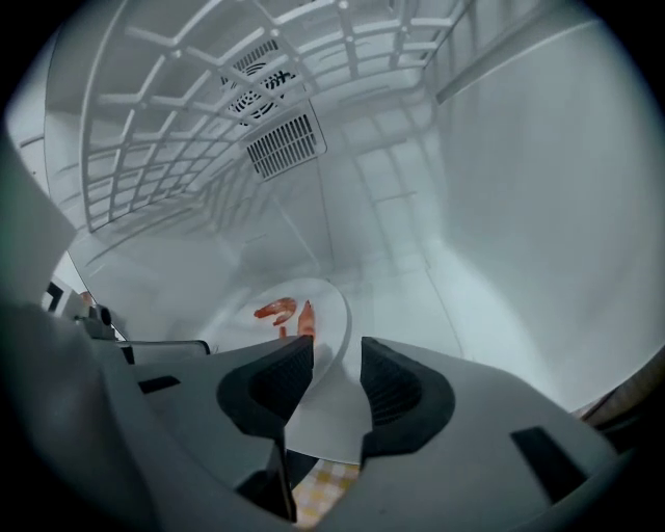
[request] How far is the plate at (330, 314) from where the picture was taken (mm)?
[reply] 139 mm
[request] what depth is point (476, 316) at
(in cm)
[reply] 9 cm
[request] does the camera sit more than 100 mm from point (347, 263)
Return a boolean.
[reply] true
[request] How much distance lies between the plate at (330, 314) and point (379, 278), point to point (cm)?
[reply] 8 cm
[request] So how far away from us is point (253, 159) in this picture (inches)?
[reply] 7 in
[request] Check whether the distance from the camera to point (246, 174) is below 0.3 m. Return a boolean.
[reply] true
